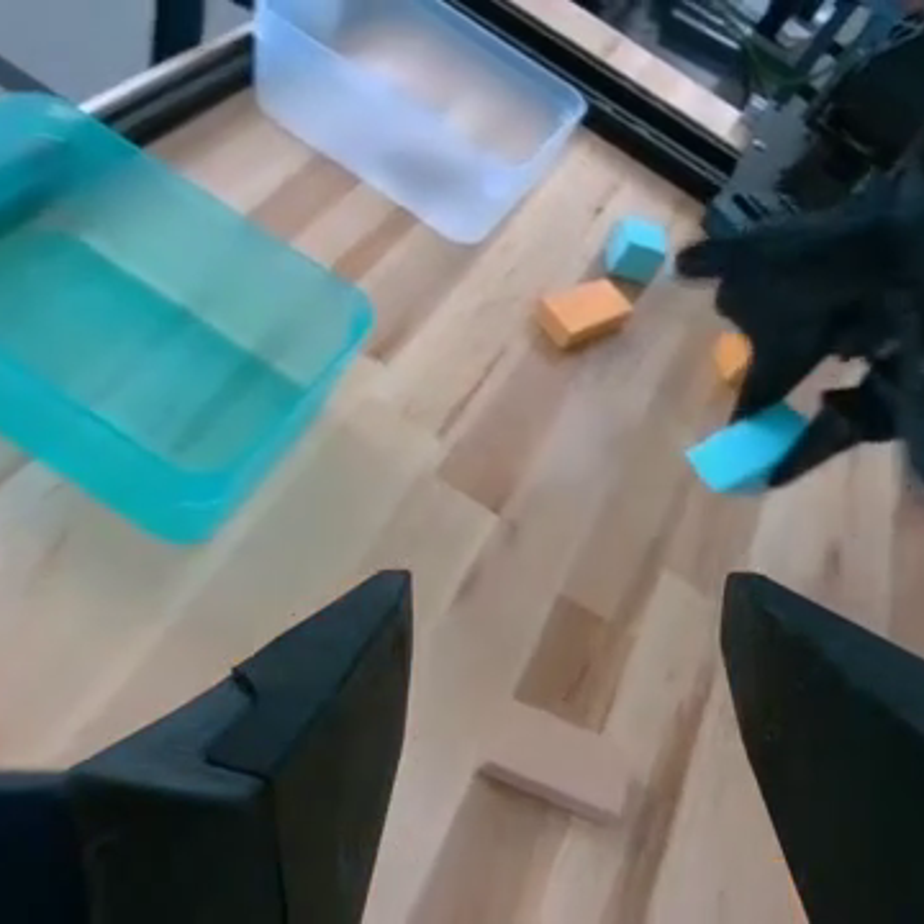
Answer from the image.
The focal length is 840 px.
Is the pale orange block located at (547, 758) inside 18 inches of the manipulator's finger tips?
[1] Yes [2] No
[1]
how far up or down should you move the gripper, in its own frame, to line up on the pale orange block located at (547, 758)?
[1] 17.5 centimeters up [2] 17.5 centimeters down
[2]
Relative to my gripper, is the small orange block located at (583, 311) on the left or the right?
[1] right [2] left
[1]
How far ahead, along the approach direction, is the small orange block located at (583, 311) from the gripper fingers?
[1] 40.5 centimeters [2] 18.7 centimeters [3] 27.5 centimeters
[1]
